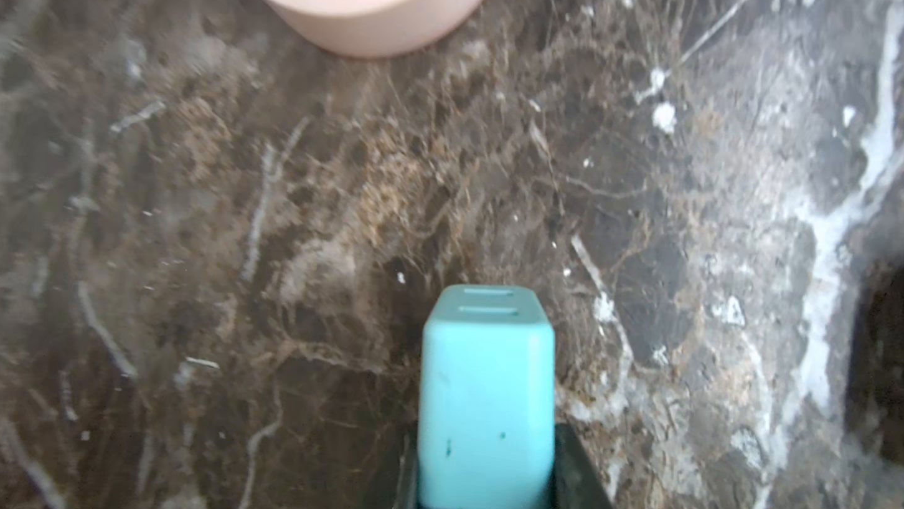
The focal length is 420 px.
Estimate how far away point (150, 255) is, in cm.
16.1
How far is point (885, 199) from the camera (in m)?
0.134
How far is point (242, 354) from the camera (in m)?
0.153
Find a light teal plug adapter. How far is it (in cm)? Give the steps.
Location: (488, 361)
Edges: (418, 428), (553, 429)
Apparent size = √((553 − 418)² + (429 − 428)²) = 135 px
Real size ≈ 2.6 cm
Depth = focal length × real size / apparent size = 420 × 2.6 / 135 = 8.1 cm
